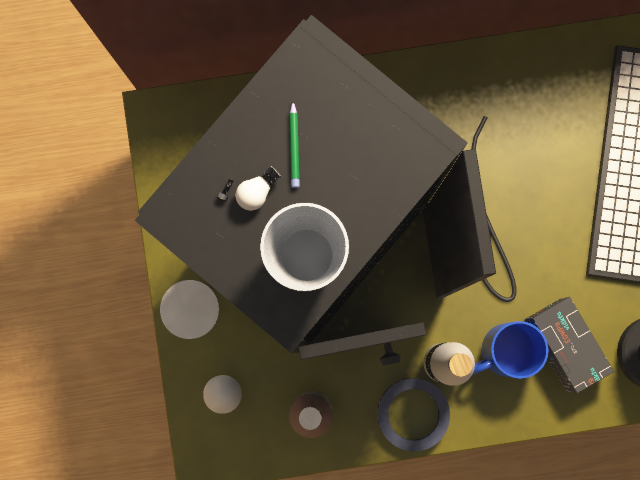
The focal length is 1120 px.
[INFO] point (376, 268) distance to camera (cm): 171
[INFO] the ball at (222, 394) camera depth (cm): 163
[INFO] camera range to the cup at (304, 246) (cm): 118
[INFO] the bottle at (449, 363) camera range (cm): 146
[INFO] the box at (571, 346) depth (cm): 162
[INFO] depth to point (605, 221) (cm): 169
